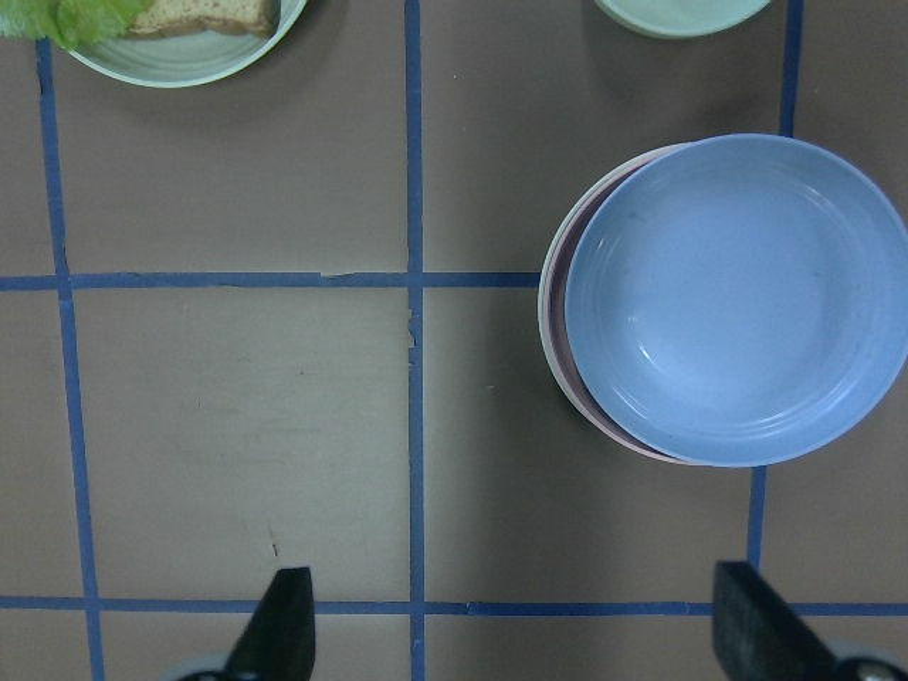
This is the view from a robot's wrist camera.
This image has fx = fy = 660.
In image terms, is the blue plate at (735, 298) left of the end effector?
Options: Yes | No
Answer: No
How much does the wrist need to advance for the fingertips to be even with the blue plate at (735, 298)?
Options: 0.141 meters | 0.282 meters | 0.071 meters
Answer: 0.282 meters
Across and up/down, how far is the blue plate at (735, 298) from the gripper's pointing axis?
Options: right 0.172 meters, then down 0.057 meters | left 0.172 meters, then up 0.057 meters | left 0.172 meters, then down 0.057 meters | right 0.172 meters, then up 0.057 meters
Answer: right 0.172 meters, then up 0.057 meters
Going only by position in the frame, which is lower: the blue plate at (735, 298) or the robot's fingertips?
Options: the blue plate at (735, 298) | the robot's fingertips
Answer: the robot's fingertips
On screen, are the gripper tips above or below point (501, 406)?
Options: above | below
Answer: below
